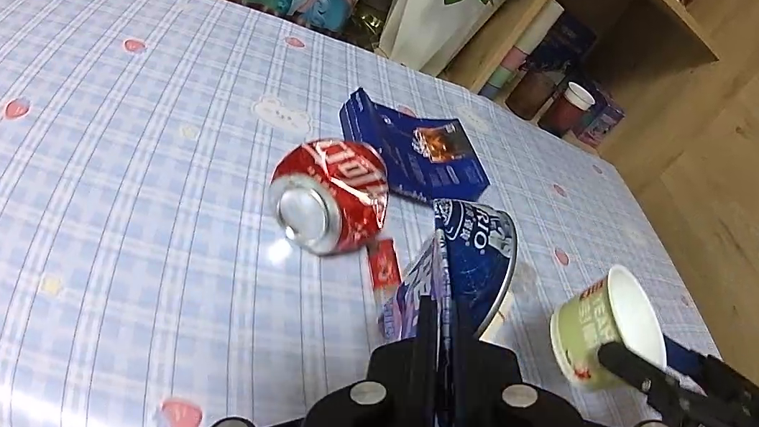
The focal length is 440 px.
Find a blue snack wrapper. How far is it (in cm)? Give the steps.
Location: (429, 155)
Edge pixels: (343, 129), (486, 176)
Size in the image = sqrt((486 - 343)**2 + (176 - 129)**2) = 151 px
Physical size ~ 16.5 cm
Distance = focal length * physical size / size in the image = 440 * 16.5 / 151 = 48.1 cm
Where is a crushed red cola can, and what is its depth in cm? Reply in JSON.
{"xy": [329, 187], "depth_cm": 32.7}
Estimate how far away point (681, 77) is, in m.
0.840
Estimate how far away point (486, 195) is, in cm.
54.8
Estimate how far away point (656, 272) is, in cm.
68.9
